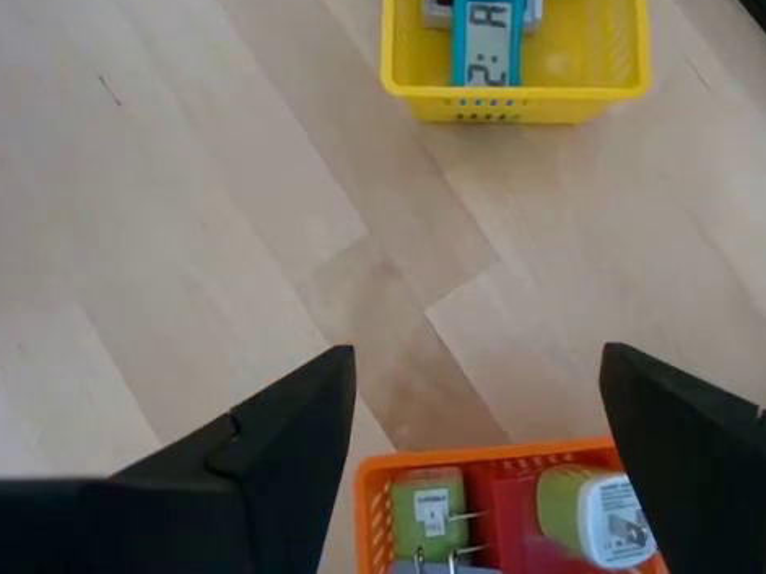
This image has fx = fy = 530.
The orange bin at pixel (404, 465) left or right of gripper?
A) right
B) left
B) left
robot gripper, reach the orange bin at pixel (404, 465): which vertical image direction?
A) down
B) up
A) down
